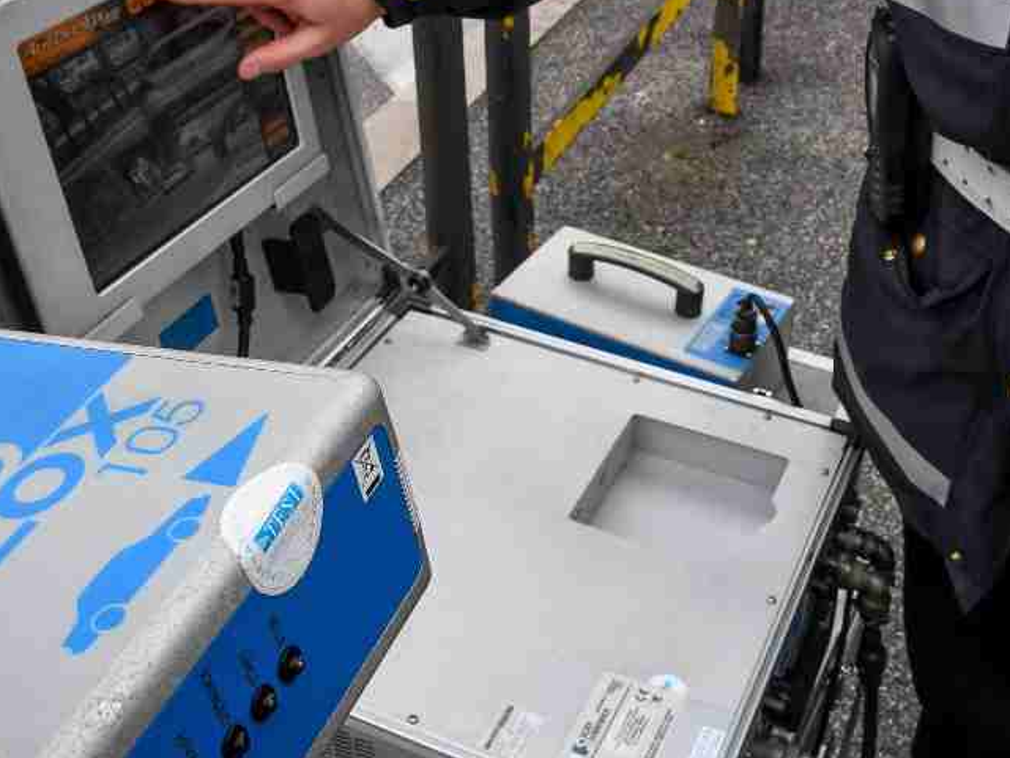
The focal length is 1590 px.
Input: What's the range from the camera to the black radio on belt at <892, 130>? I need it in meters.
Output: Around 1.24 meters
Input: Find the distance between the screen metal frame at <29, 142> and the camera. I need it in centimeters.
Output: Around 107 centimeters
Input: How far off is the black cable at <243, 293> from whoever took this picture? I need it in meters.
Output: Around 1.37 meters
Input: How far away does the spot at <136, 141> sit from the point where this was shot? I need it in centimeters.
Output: Around 118 centimeters
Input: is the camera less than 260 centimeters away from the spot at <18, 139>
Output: Yep
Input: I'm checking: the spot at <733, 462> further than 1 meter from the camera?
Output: Yep
